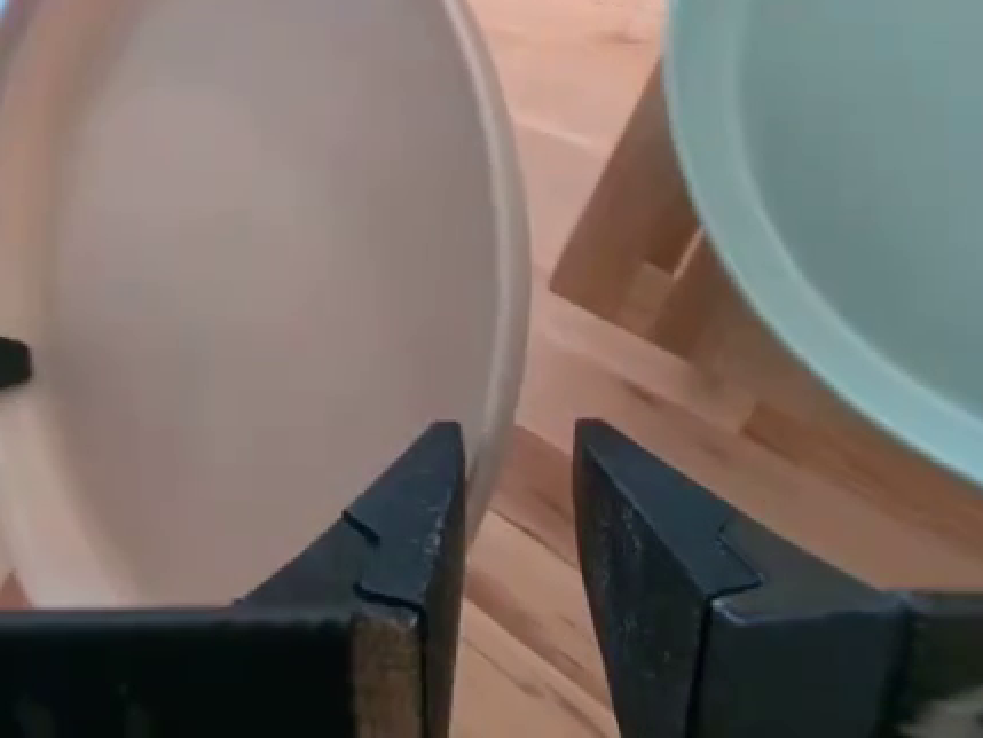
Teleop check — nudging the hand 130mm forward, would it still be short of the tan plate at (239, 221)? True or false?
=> false
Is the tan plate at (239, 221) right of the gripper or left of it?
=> left
